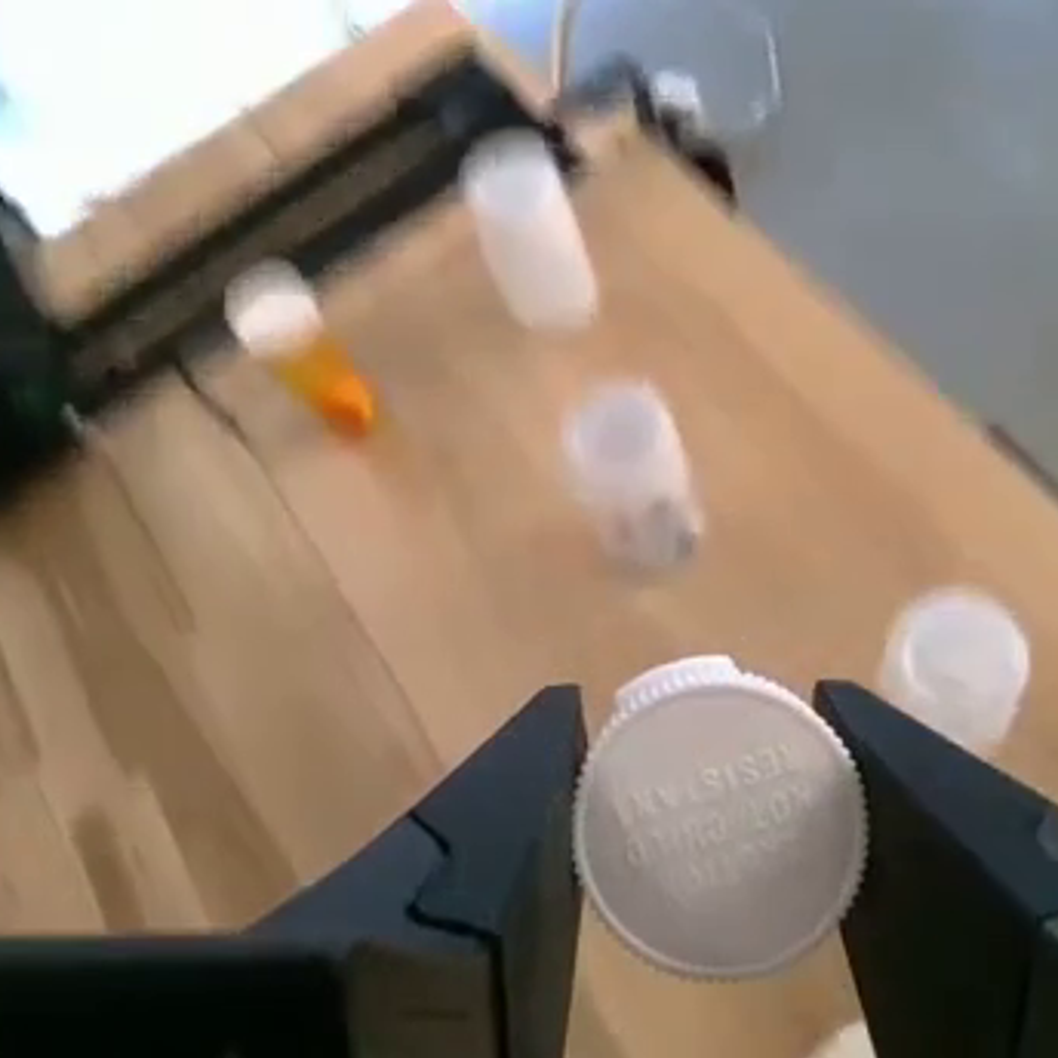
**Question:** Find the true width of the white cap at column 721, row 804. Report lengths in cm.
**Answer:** 2.6 centimeters

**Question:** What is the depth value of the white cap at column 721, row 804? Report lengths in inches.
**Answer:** 3.4 inches

